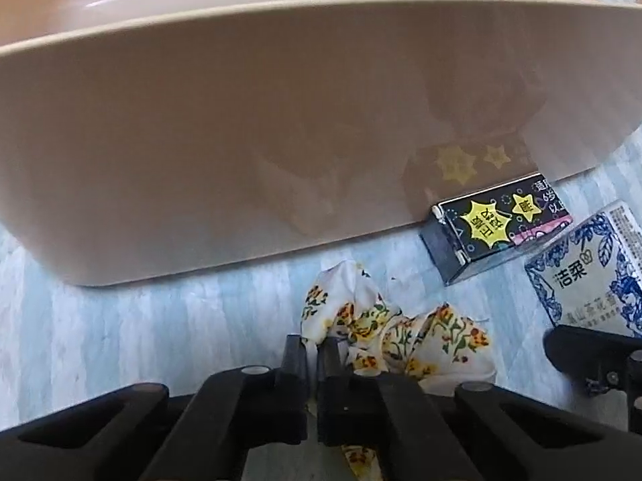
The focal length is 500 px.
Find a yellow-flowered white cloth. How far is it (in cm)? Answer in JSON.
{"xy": [443, 348], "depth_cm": 13.3}
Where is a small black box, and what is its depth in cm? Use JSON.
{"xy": [469, 233], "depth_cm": 16.0}
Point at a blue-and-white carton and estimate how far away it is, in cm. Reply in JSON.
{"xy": [600, 276], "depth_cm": 15.2}
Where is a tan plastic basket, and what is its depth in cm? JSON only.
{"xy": [149, 112], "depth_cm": 8.5}
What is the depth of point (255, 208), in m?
0.133
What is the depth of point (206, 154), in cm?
10.3
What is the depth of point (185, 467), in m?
0.065
